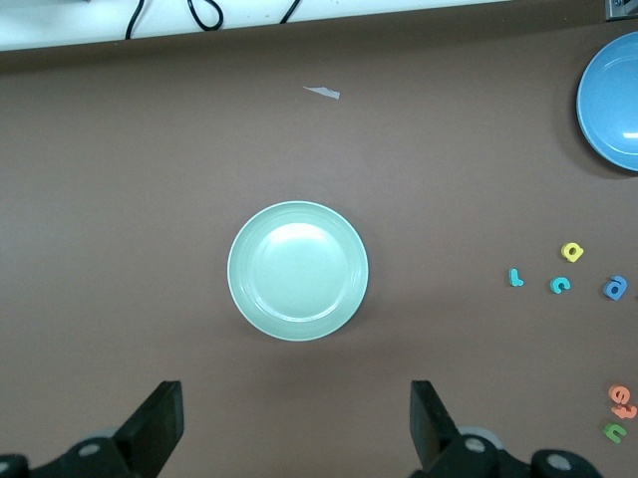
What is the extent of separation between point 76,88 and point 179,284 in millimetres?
332

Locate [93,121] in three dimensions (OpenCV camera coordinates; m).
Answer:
(-0.341, -0.181, 0.571)

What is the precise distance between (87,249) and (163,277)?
12.4cm

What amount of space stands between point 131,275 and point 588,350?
0.686 m

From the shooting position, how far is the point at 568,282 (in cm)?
56.0

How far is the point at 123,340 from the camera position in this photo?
0.575 metres

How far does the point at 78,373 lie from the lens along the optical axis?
1.892 feet

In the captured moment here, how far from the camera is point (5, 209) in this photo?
57.5 centimetres

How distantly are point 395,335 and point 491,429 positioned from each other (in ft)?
0.662

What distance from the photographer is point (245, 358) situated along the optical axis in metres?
0.572

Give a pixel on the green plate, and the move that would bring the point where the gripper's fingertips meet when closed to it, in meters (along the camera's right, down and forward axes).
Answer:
(297,272), offset (-0.025, -0.020, 0.399)

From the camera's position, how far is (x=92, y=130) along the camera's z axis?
0.571 meters

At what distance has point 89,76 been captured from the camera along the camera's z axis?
22.47 inches

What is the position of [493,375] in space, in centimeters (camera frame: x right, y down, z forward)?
(25.3, 19.6, 56.6)

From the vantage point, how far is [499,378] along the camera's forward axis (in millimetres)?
566
